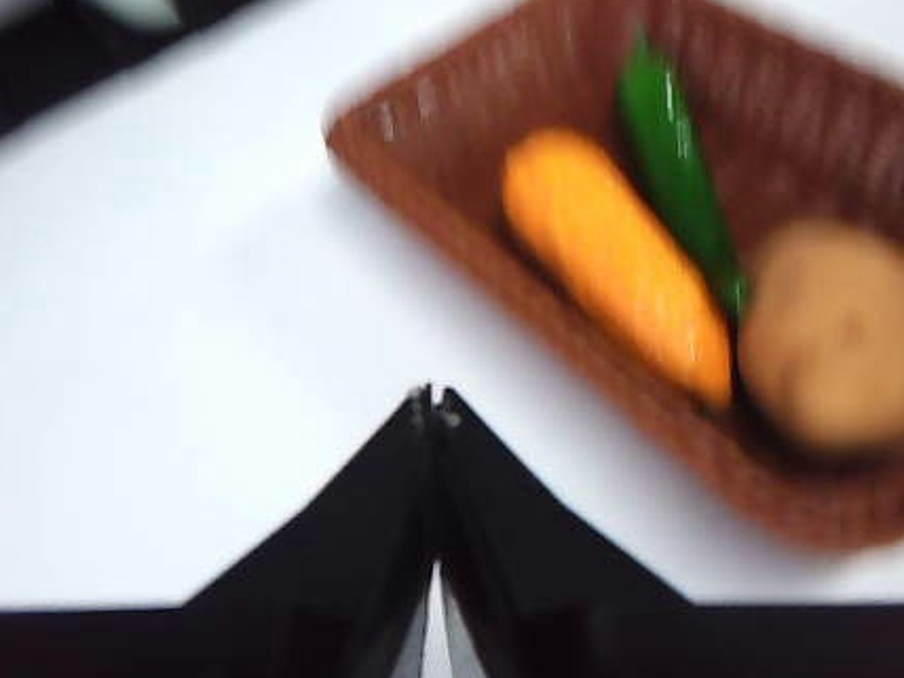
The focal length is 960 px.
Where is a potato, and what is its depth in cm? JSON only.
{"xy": [837, 341], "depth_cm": 31.1}
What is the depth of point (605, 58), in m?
0.491
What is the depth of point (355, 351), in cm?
42.7
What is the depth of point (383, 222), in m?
0.475
